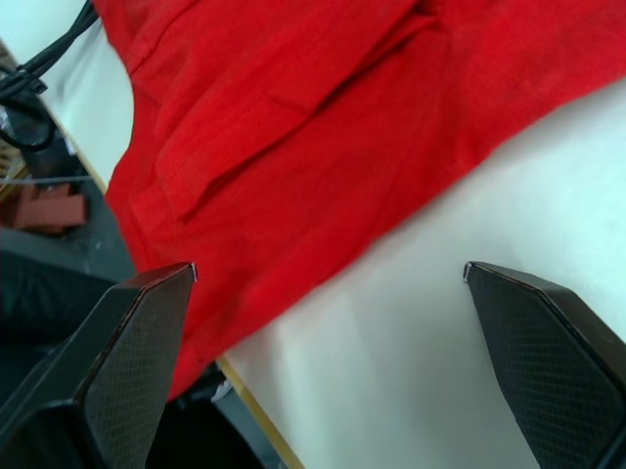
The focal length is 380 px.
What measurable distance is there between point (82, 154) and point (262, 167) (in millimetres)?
161

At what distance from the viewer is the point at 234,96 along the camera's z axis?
0.426 ft

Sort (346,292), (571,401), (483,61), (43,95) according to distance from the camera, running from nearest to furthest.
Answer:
1. (571,401)
2. (483,61)
3. (346,292)
4. (43,95)

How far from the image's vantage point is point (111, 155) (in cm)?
20.7

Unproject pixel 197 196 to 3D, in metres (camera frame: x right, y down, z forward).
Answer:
(-0.041, -0.012, 0.135)

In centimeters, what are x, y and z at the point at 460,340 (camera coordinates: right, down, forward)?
(3.9, 2.9, 10.1)

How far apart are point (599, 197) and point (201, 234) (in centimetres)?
11.7

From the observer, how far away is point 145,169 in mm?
165

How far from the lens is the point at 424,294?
0.361ft

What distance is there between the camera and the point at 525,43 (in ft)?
0.28

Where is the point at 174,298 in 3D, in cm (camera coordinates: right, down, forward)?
(-3.2, 1.5, 8.9)

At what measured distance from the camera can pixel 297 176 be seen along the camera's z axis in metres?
0.12

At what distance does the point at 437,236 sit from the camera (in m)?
0.11

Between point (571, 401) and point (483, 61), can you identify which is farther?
point (483, 61)

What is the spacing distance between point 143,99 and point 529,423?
0.19 m

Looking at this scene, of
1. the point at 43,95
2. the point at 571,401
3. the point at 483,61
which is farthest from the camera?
the point at 43,95

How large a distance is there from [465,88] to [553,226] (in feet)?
0.13

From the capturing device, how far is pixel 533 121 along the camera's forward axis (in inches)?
3.34

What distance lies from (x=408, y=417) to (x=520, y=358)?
4.2cm

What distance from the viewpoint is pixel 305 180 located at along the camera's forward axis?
12.0 centimetres

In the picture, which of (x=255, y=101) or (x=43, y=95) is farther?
(x=43, y=95)

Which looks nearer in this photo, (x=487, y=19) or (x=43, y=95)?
(x=487, y=19)

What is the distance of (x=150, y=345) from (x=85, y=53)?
0.852ft
